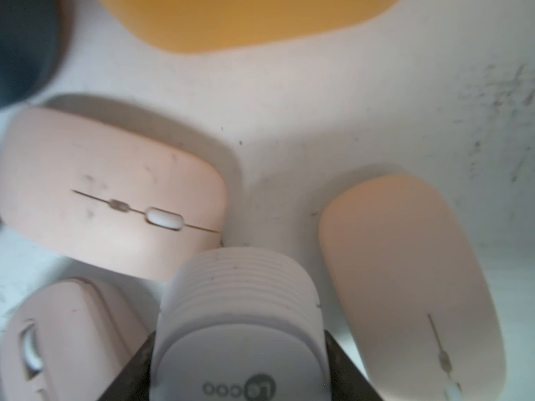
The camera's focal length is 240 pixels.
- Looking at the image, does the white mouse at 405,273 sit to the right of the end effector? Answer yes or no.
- yes
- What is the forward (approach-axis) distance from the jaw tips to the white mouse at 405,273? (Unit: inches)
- about 0.5 inches
